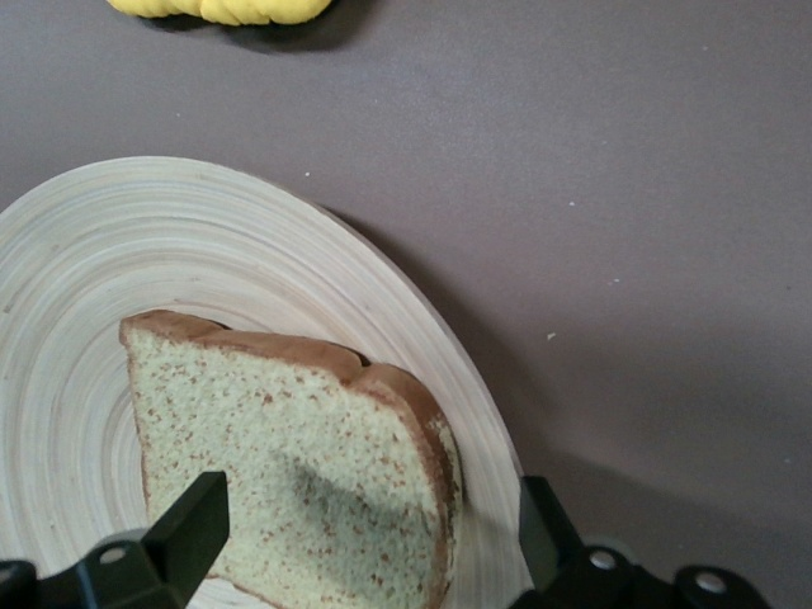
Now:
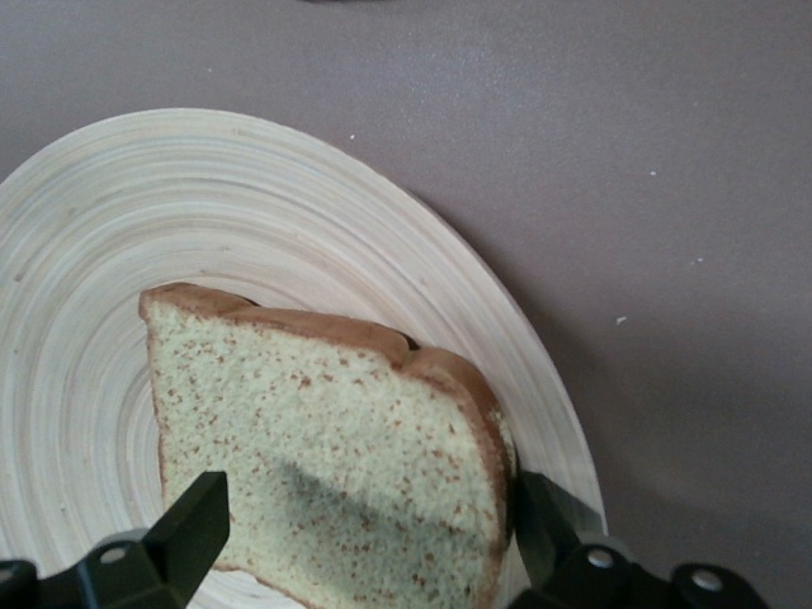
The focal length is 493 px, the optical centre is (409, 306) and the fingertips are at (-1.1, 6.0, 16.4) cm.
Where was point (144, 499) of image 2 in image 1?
[128, 514]
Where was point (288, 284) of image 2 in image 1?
[252, 310]
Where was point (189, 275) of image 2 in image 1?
[165, 304]
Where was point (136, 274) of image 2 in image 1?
[116, 303]
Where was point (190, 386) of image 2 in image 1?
[168, 405]
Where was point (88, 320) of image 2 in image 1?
[73, 346]
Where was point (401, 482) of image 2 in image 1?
[355, 488]
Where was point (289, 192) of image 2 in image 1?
[248, 228]
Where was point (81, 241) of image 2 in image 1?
[65, 275]
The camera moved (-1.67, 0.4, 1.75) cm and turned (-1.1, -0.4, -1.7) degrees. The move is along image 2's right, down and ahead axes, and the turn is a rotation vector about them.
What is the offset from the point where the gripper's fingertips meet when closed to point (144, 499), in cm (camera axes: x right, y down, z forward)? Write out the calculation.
In image 1: (128, 514)
Lens distortion: small
With the camera's turn undone = (128, 514) rotated by (1.1, 0.4, 1.7) degrees = (129, 494)
Parallax in x = 129 - 144 = -15 px
Pixels from centre = 129 - 409 = -280 px
Depth = (focal length * move right - pixels from centre * move ahead) / parallax = (493 * (-1.67) - (-280) * 1.75) / (-15) = (-823.31 - (-490)) / (-15) = -333.31 / (-15) = 22.2 cm
Right of the camera ≈ -12.1 cm
Down from the camera ≈ 8.8 cm
From the fingertips = (right, down, depth) - fingertips = (-12.1, 8.8, 22.2) - (-1.1, 6.0, 16.4) = (-11.0, 2.8, 5.8) cm
Between the fingers? no
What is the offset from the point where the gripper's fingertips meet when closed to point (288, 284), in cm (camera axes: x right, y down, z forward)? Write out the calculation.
In image 1: (252, 310)
Lens distortion: small
With the camera's turn undone = (252, 310) rotated by (1.1, 0.4, 1.7) degrees = (256, 296)
Parallax in x = 256 - 288 = -32 px
Pixels from centre = 256 - 409 = -153 px
Depth = (focal length * move right - pixels from centre * move ahead) / parallax = (493 * (-1.67) - (-153) * 1.75) / (-32) = (-823.31 - (-267.75)) / (-32) = -555.56 / (-32) = 17.4 cm
Right of the camera = (x - centre x) * depth / focal length = (288 - 409) * 17.4 / 493 = -4.3 cm
Down from the camera = (y - centre y) * depth / focal length = (284 - 306) * 17.4 / 493 = -0.8 cm
From the fingertips = (right, down, depth) - fingertips = (-4.3, -0.8, 17.4) - (-1.1, 6.0, 16.4) = (-3.2, -6.8, 1.0) cm
Between the fingers? no
